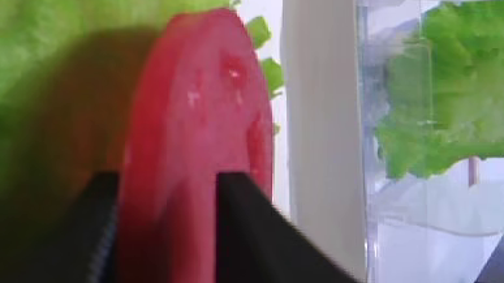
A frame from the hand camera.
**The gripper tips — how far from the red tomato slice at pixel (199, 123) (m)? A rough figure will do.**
Roughly 0.02 meters.

